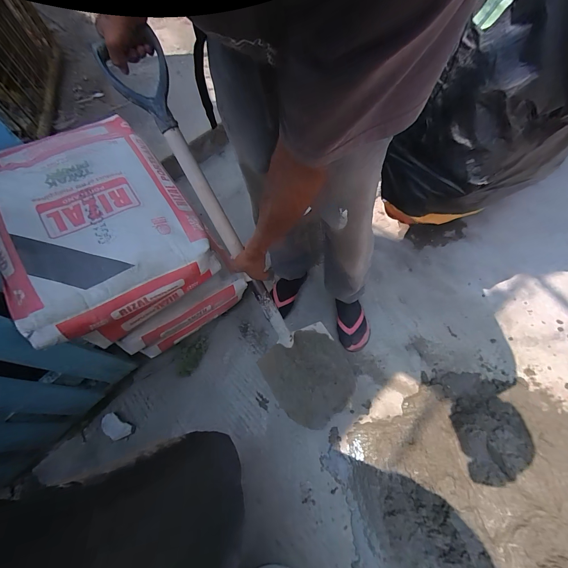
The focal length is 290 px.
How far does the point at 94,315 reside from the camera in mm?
625

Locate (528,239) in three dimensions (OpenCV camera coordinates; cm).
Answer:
(99.5, -18.2, 117.4)

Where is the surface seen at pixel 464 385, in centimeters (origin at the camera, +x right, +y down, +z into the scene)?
(58.4, 32.6, 93.2)

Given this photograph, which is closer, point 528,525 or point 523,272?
point 528,525

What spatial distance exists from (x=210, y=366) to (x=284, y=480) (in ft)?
1.439

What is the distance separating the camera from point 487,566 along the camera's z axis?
26.14 inches

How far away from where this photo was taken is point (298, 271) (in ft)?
3.469

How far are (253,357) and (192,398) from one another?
0.255m

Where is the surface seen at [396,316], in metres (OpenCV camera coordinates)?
(0.416, 0.120, 1.067)

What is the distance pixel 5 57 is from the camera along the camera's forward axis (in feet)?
4.093

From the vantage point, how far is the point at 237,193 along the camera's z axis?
4.641ft

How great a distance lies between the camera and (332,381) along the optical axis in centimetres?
84.0

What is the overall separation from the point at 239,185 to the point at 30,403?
1.141 meters

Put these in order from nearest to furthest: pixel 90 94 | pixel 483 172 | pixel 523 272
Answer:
pixel 483 172
pixel 523 272
pixel 90 94

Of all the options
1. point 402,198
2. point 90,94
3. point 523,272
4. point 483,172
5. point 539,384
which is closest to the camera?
point 483,172

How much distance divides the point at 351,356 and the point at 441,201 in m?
0.567

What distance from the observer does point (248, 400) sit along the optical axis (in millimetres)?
985

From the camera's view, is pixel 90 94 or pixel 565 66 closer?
pixel 565 66

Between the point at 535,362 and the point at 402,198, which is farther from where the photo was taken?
the point at 535,362

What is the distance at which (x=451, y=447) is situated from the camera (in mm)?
816

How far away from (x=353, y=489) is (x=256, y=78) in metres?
1.018

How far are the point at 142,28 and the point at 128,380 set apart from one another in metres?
1.046

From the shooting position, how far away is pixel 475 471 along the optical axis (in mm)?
758
